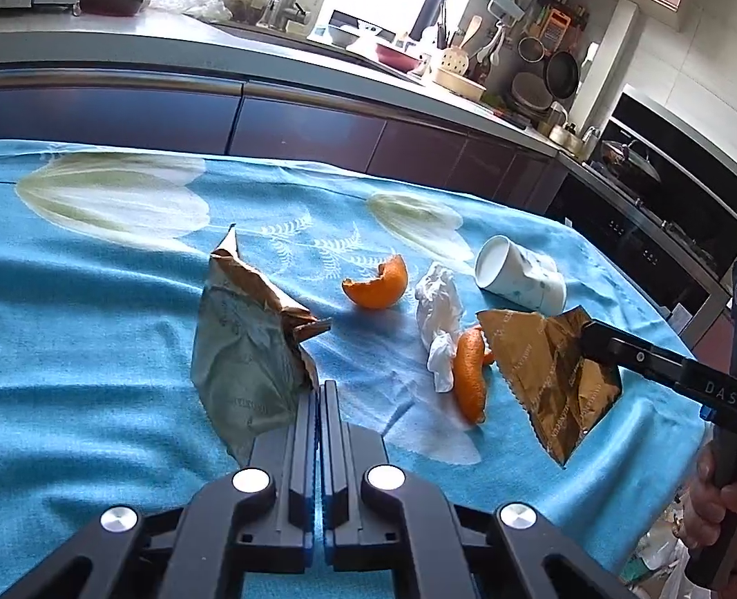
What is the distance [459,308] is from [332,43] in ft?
3.966

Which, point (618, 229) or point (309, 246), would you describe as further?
point (618, 229)

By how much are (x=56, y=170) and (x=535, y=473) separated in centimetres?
41.0

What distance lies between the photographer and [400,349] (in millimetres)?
280

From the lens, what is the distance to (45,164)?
255mm

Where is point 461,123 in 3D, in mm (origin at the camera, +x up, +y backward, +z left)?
(435, -986, -243)

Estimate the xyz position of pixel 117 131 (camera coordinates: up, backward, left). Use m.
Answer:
(0.231, -0.475, 0.337)

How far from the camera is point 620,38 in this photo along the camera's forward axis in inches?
60.19

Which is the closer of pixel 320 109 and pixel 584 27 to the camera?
pixel 320 109

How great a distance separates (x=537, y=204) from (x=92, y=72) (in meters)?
1.595

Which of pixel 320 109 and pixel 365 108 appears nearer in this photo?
pixel 320 109

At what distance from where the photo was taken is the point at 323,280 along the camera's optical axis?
30.4cm

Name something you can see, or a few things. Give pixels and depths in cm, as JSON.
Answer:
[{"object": "crumpled wrapper", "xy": [251, 365], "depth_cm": 13.6}]

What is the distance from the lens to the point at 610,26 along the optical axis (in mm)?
1547

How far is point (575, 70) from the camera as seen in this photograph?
177.1 cm

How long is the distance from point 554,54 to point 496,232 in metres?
1.812

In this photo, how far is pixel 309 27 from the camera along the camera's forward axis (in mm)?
1051

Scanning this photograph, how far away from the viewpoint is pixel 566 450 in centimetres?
19.1
